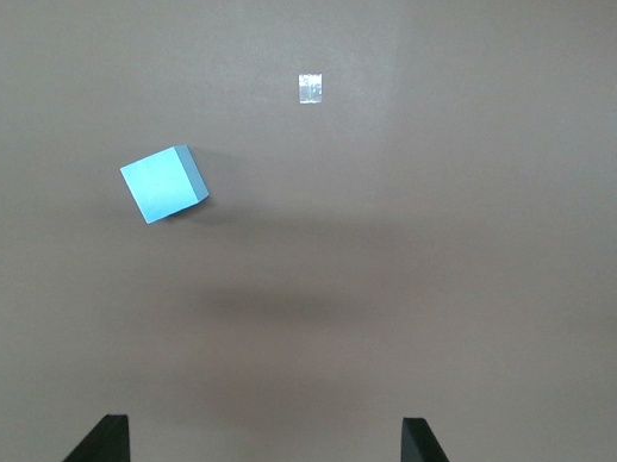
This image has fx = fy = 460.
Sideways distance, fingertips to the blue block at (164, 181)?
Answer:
left by 12.4 centimetres
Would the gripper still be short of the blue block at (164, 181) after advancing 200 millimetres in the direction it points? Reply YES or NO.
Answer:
YES
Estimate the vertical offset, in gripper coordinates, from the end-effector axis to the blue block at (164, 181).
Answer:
up by 10.6 centimetres
